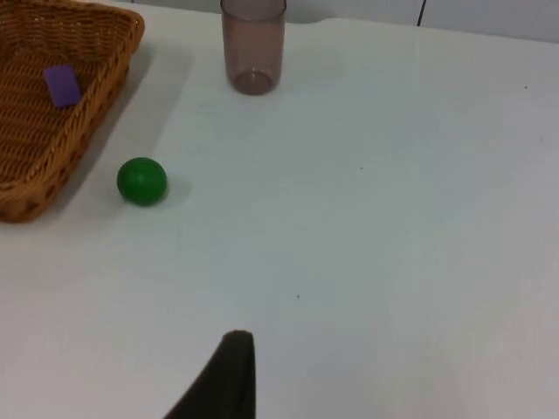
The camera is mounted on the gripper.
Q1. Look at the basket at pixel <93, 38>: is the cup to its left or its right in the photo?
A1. right

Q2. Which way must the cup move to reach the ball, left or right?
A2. left

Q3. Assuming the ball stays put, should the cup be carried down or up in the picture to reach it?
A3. down

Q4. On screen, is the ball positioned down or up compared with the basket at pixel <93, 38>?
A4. down

